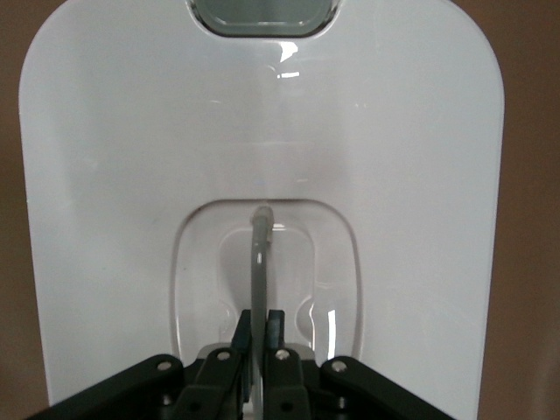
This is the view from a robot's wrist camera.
Estimate depth: the lid at [130, 175]. Use meters. Tell me briefly. It's roughly 0.159 meters from the lens.
Would the spot at pixel [489, 123] be more than 0.4 meters from the camera in this shot? Write 1 for yes and 0 for no. 0
How far is the spot at pixel [178, 115] located from the lid at [130, 175], in meters? Tell me briefly. Estimated: 0.036 meters.
From where this photo was taken, how far away is the spot at pixel [199, 101], in meters? Tell me briefly. I'd say 0.152 meters.
Give me the depth of the spot at pixel [493, 218]. Use meters. Tell me briefly. 0.161 meters from the camera.
Range to the spot at pixel [178, 115], in meters? Tell me briefly. The camera is 0.154 meters from the spot at pixel [178, 115].
